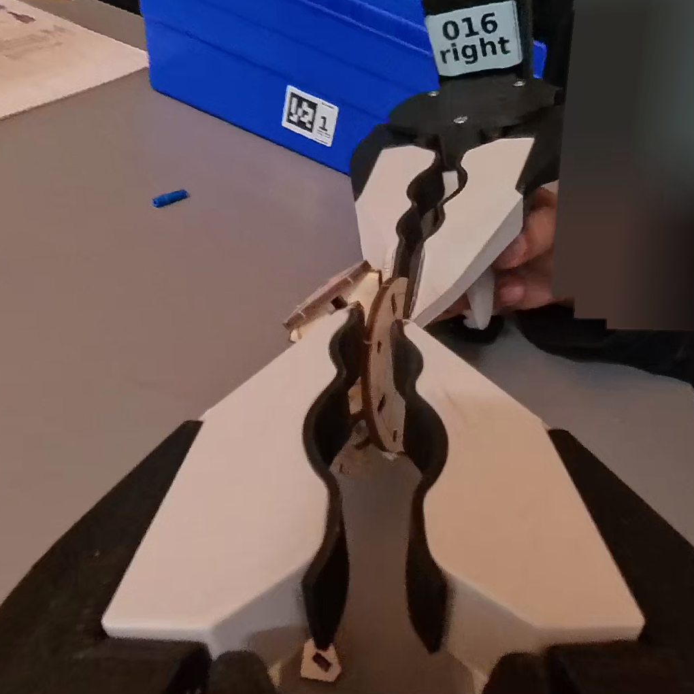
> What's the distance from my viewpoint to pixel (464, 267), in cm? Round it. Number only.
17
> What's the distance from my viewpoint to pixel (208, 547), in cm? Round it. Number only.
7
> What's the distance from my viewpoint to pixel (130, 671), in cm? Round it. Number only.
6
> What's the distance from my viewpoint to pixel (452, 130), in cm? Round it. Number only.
23
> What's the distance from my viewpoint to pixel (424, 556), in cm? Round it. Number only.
7
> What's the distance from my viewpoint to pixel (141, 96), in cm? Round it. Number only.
44
